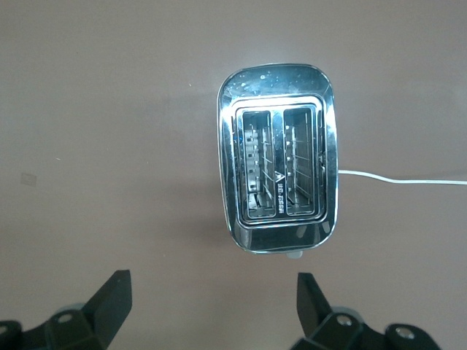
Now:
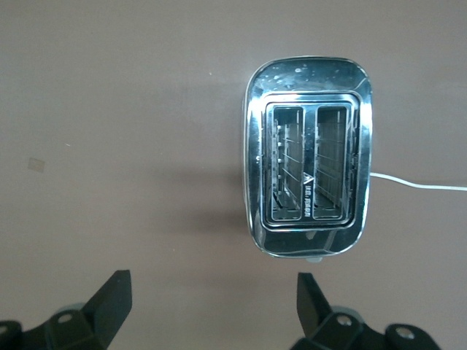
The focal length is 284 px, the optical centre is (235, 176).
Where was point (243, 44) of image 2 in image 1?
[219, 56]
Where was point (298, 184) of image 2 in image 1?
[272, 182]
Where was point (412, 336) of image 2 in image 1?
on the gripper
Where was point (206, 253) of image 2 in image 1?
[195, 257]
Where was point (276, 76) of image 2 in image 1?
[243, 84]
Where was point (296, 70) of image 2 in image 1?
[261, 77]
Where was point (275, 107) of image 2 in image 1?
[244, 112]
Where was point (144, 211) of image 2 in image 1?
[134, 219]
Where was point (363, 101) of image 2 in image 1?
[325, 102]
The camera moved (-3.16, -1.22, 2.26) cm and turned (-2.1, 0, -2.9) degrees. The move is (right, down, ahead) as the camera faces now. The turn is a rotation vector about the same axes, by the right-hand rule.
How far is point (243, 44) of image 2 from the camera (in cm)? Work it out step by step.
In image 1: (219, 56)
Lens distortion: small
Corrected for the turn = (219, 56) rotated by (2.1, 0, 2.9) degrees = (225, 43)
Disparity in x = 225 - 243 = -18 px
Pixels from centre = 225 - 235 = -10 px
Depth = (focal length * move right - pixels from centre * move ahead) / disparity = (284 * (-3.16) - (-10) * 2.26) / (-18) = (-897.44 - (-22.6)) / (-18) = -874.84 / (-18) = 48.6 cm
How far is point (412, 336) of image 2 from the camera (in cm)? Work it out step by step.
In image 1: it moves with the camera, so can't triangulate
Estimated depth: about 9.2 cm
